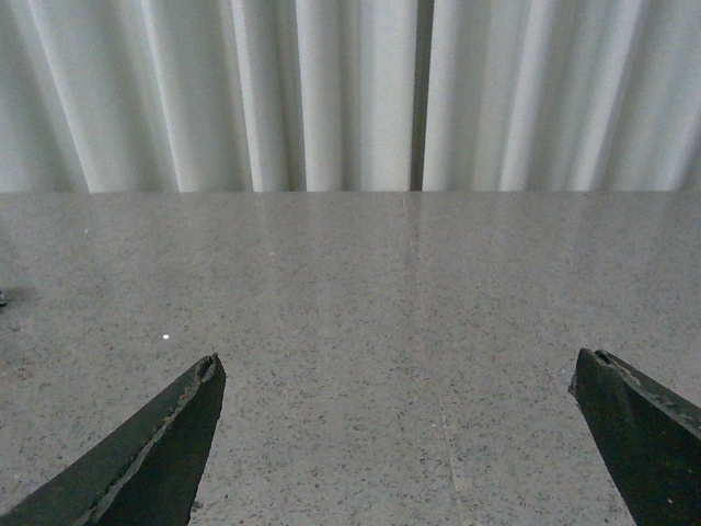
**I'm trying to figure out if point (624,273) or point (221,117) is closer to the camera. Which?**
Point (624,273) is the nearer one.

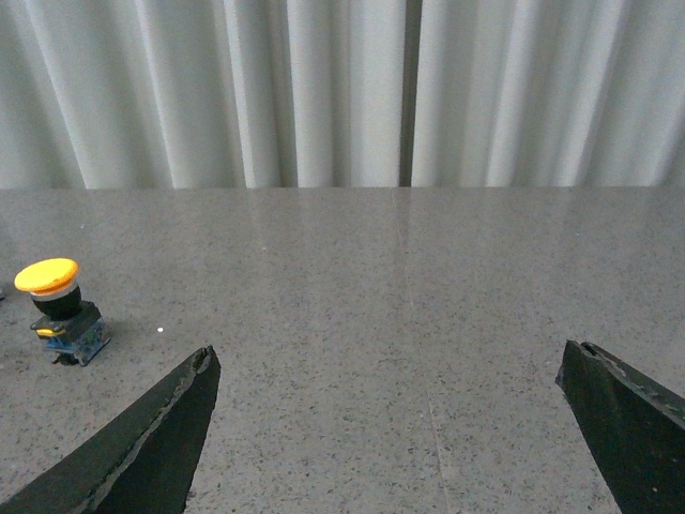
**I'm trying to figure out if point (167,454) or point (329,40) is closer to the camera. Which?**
Point (167,454) is the nearer one.

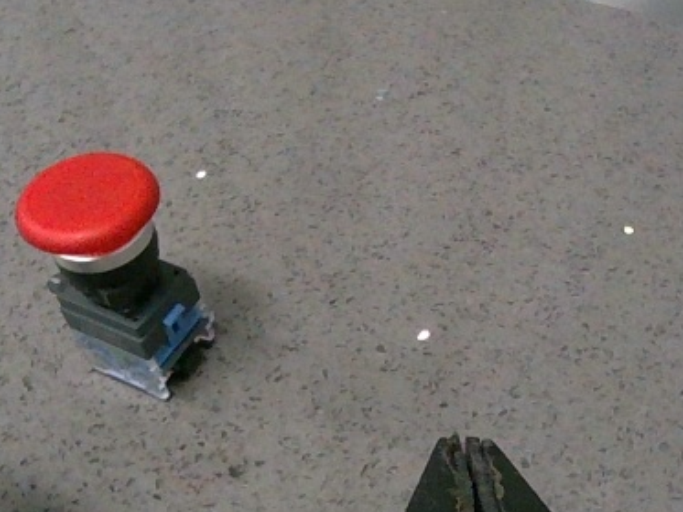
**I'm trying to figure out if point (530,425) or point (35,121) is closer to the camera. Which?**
Point (530,425) is the nearer one.

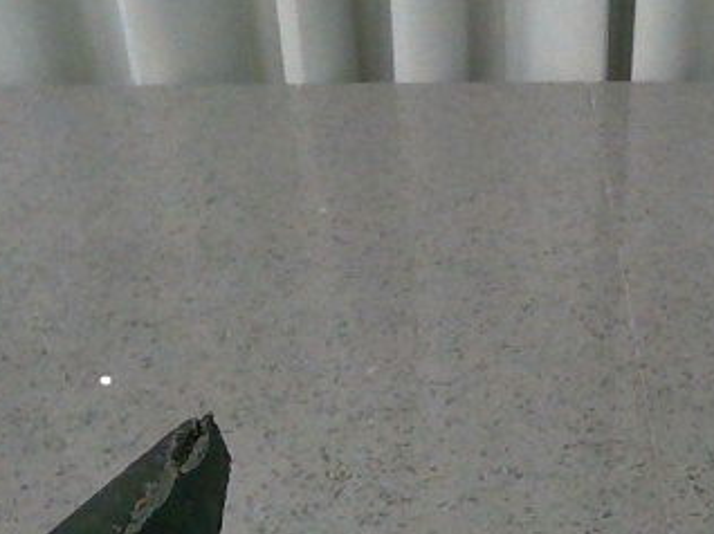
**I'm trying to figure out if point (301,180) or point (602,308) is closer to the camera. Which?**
Point (602,308) is the nearer one.

